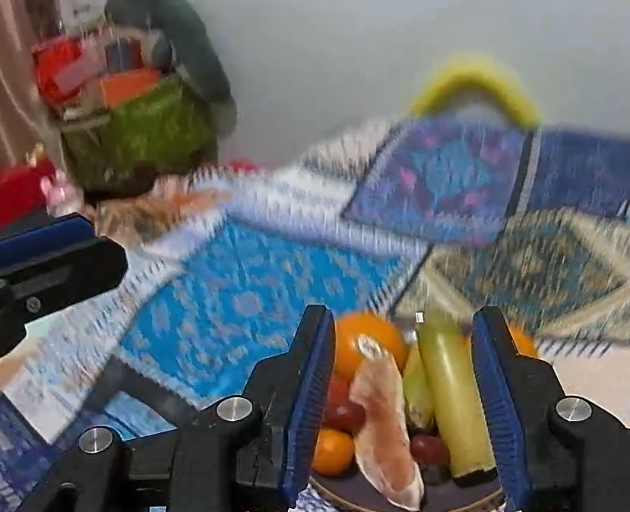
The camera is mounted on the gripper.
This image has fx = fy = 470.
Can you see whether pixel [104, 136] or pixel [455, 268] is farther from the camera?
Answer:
pixel [104, 136]
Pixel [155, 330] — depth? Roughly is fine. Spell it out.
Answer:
eighteen inches
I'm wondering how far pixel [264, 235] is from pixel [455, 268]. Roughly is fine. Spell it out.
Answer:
nine inches
